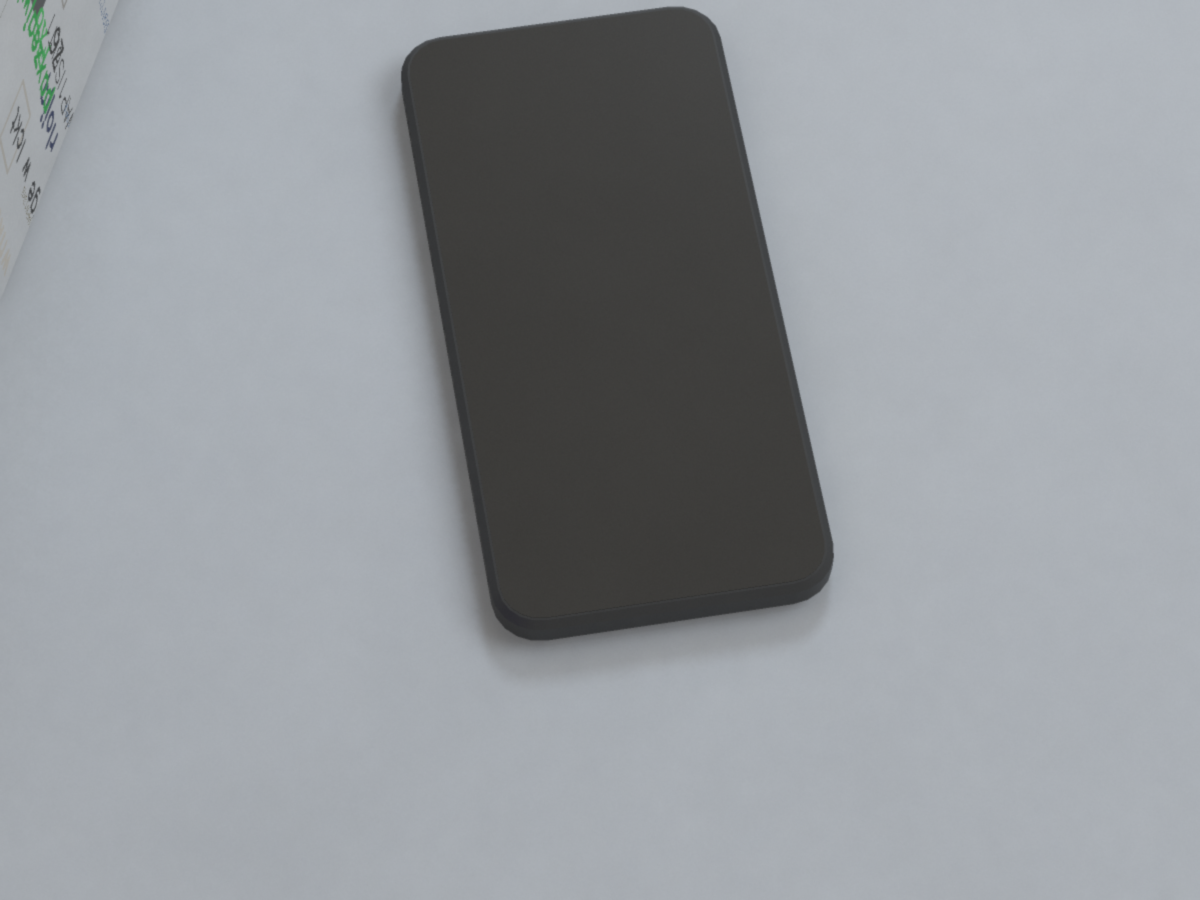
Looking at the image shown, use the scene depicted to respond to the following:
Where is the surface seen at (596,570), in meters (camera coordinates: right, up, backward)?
(-0.001, -0.025, -0.828)

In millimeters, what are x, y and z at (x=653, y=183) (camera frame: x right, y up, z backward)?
(12, 58, -874)

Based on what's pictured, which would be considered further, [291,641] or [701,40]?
[701,40]

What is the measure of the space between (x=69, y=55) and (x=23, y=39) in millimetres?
38

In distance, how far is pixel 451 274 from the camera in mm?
862

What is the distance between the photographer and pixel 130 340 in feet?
2.830

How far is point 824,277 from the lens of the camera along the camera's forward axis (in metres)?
0.872

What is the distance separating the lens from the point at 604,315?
0.857 meters

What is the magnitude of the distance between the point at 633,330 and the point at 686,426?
26 mm

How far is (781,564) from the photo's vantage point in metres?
0.829

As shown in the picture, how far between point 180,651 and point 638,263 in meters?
0.130

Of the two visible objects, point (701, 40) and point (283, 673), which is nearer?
point (283, 673)

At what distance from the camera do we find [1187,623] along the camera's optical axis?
83.3cm

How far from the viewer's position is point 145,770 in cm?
81.4

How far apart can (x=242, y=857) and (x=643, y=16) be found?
216 mm

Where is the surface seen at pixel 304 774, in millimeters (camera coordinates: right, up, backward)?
(-60, -66, -814)

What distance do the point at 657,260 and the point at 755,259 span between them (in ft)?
0.069

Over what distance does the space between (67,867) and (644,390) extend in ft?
0.516

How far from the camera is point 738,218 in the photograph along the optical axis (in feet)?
2.852

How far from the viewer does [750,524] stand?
83.3cm
